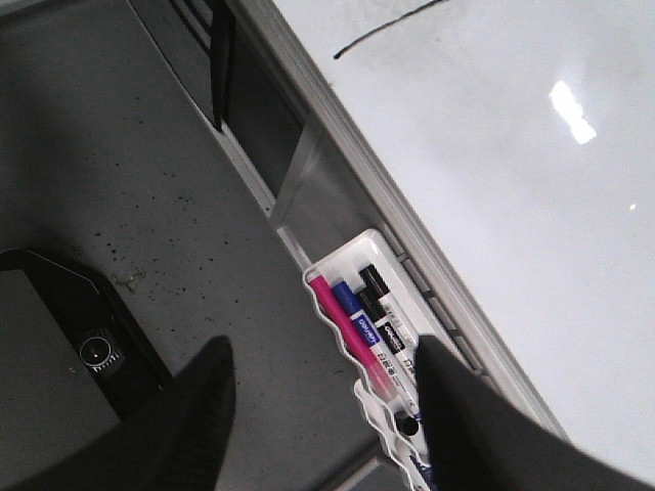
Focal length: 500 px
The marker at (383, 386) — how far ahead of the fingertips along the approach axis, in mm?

268mm

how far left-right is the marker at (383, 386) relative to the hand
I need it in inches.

Right 1.9in

